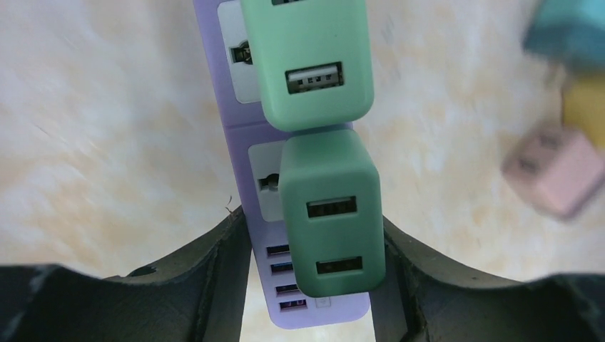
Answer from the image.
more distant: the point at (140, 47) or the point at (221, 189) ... The point at (221, 189)
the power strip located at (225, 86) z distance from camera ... 10.2 cm
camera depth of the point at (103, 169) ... 13.7 cm
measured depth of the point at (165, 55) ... 12.9 cm
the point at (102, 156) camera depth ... 13.5 cm
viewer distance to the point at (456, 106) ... 17.1 cm
